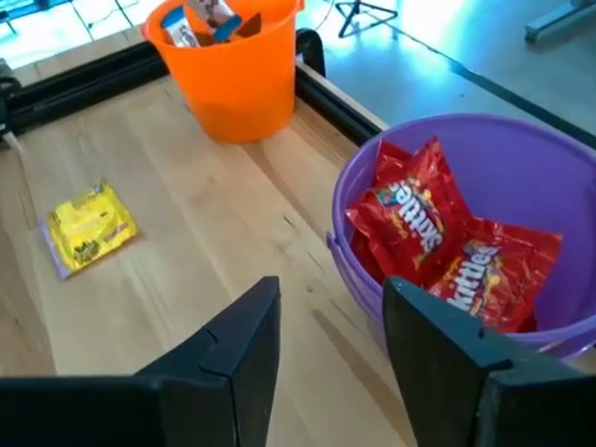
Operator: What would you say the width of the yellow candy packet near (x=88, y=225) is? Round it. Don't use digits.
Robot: seven centimetres
